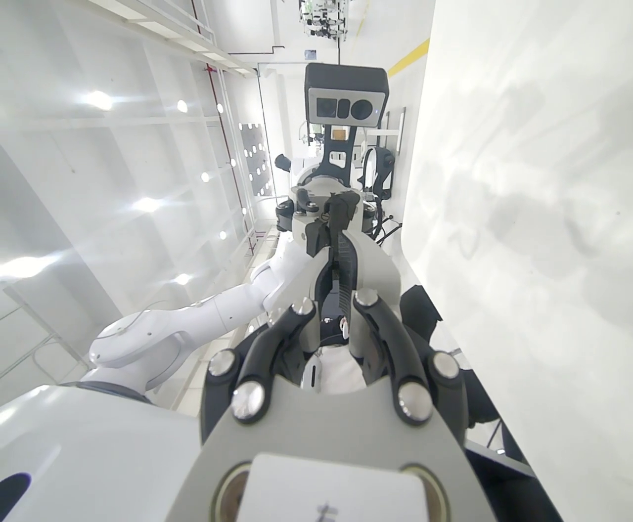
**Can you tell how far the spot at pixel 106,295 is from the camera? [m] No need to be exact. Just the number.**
3.47

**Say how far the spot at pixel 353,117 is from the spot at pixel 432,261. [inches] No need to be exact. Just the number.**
11

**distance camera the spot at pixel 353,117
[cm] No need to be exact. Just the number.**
19

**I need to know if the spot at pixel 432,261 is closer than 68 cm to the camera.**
Yep.

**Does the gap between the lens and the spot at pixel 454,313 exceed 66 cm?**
Nope.

